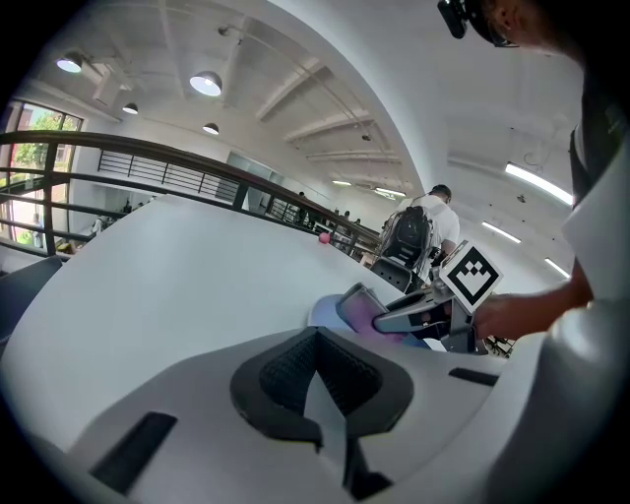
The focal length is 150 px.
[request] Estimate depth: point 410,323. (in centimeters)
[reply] 18.2 centimetres
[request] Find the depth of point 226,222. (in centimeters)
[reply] 52.4 centimetres
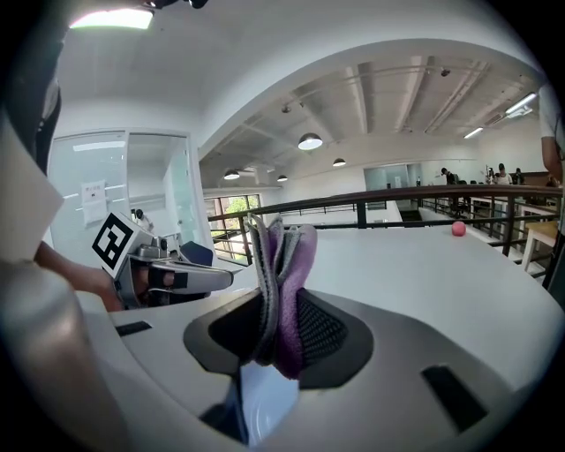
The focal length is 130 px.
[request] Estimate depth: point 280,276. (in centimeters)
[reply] 9.6 centimetres
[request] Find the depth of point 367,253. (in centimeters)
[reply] 47.5 centimetres
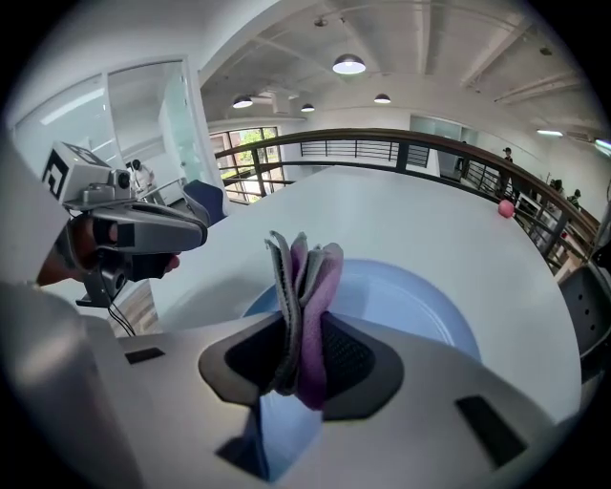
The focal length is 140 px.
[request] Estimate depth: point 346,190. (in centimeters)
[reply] 49.4 centimetres
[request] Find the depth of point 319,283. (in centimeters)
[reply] 10.2 centimetres
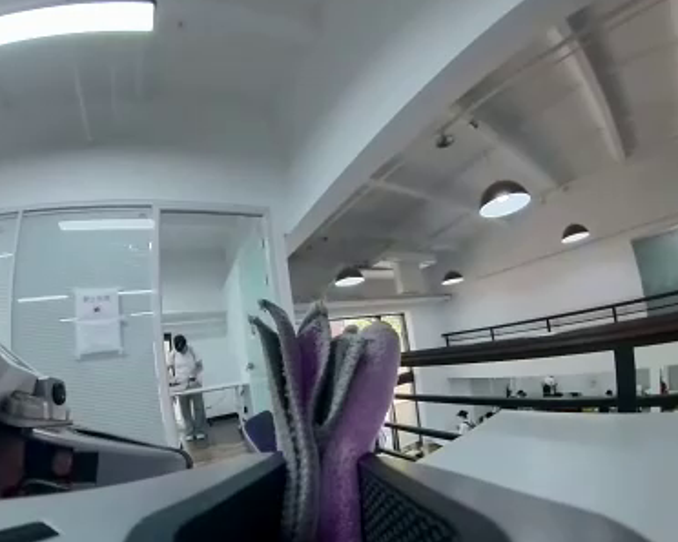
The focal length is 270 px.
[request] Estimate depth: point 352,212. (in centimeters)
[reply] 536.4 centimetres
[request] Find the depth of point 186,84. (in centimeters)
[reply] 237.1 centimetres
